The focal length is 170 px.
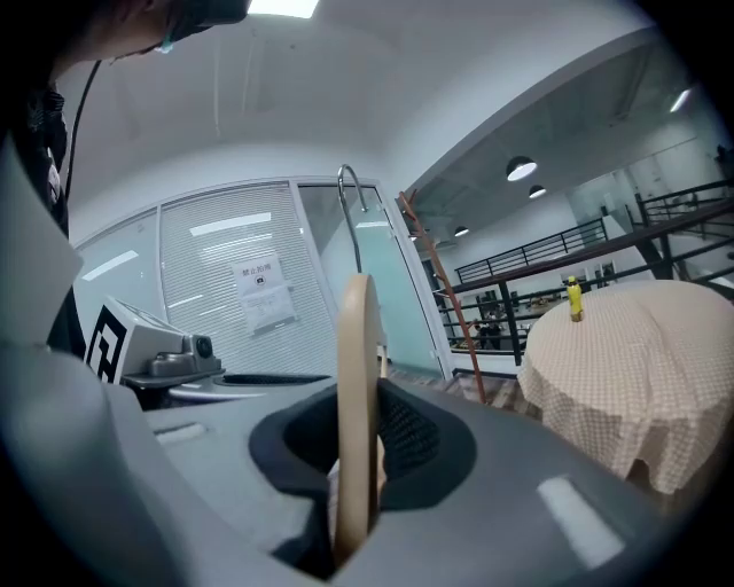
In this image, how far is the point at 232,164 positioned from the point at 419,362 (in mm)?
2911

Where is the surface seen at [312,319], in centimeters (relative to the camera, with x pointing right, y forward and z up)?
(-41.2, 122.5, -19.8)

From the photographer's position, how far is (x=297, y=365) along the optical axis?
111.3 cm

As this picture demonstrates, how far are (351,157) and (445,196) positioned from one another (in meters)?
4.659

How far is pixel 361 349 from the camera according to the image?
7.4 centimetres

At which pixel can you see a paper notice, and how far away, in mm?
(264,295), 1076 mm

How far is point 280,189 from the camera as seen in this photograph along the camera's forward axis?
125.6 centimetres

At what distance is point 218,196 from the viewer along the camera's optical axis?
99.1 cm

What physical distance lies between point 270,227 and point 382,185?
4.521 ft

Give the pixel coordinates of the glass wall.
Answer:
(205, 263)

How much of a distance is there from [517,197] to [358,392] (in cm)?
713.9

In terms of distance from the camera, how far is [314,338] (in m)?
1.208

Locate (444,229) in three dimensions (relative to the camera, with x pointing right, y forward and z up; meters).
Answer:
(2.312, 4.867, 1.911)

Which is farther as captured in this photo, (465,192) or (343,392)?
(465,192)

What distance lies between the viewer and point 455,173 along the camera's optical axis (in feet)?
12.814

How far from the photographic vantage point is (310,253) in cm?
129.8

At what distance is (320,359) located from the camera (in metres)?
1.199

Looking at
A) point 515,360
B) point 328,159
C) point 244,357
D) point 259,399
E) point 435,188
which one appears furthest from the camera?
point 435,188

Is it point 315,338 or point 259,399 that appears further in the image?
point 315,338
